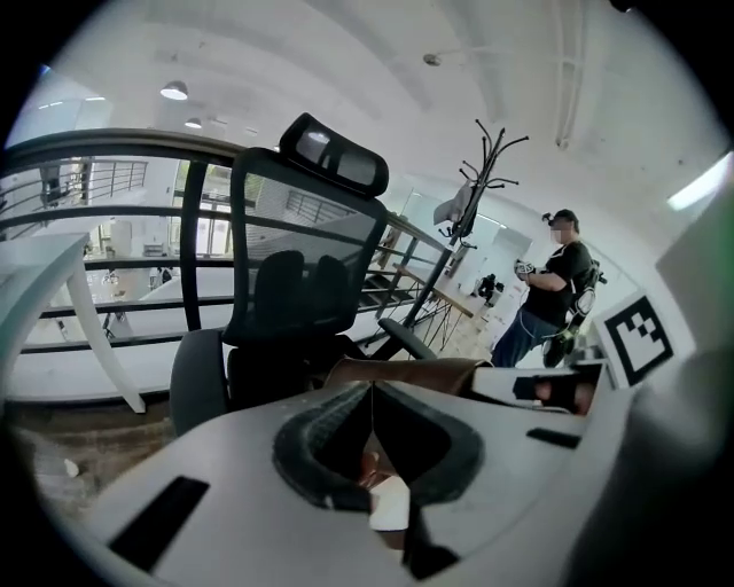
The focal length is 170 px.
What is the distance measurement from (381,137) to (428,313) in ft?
12.153

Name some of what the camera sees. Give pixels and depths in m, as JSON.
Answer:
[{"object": "bag", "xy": [423, 373], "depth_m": 0.182}]

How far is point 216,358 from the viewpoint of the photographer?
218mm

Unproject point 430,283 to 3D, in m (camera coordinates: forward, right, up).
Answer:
(0.922, 0.342, 0.054)

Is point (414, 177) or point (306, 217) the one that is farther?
point (414, 177)

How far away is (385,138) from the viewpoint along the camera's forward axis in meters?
2.907

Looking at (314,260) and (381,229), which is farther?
(381,229)

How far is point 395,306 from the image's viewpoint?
1.863 metres

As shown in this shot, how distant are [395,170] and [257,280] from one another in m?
3.806

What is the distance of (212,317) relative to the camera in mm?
626

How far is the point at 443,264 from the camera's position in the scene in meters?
0.876

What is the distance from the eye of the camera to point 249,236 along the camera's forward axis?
0.367m

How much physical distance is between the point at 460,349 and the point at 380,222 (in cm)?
208.2

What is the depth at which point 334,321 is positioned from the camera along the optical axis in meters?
0.640

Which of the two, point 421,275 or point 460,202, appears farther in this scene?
point 421,275

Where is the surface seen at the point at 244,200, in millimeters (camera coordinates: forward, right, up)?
(330, -293, 222)

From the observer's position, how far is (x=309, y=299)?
0.538 meters

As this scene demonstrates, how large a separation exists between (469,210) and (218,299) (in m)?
1.220
